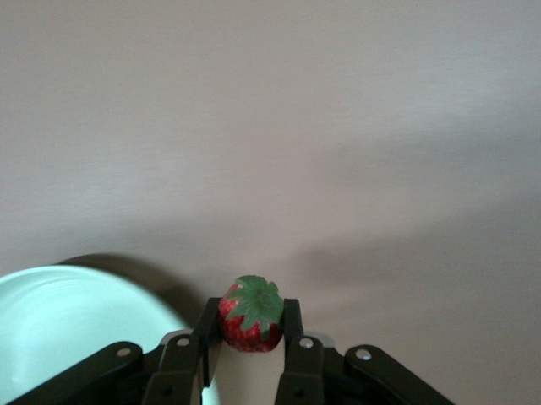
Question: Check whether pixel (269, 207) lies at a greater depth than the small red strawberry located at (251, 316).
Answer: Yes.

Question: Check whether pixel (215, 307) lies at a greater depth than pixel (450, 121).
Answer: No.

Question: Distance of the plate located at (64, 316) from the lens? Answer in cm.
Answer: I'd estimate 23.3 cm.

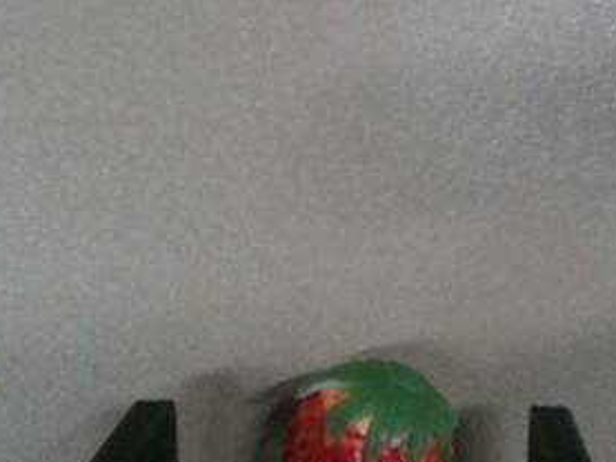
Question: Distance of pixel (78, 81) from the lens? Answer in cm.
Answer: I'd estimate 16.9 cm.

